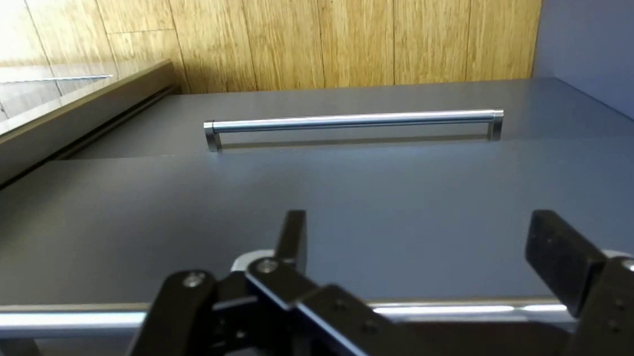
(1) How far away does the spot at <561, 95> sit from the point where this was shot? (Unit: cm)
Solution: I'd say 59.0 cm.
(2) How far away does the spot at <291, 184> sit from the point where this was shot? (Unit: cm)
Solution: I'd say 40.7 cm.
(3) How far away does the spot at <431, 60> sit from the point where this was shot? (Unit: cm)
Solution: I'd say 78.1 cm.
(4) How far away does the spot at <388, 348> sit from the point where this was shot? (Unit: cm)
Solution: I'd say 7.6 cm.
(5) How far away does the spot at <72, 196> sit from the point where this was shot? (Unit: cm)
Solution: I'd say 42.0 cm.
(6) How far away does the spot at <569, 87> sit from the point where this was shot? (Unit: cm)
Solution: I'd say 62.3 cm.
